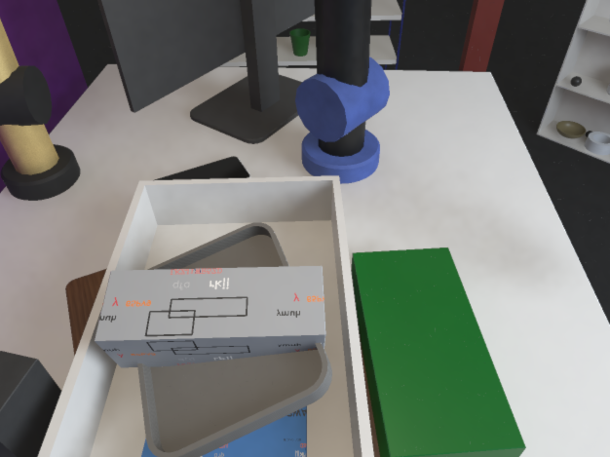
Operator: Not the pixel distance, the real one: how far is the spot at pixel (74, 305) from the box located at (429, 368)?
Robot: ~41.0 cm
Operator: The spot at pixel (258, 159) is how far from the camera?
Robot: ~77.5 cm
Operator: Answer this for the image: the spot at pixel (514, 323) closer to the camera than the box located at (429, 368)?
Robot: no
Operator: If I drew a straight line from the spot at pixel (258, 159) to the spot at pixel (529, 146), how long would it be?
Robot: ~174.8 cm
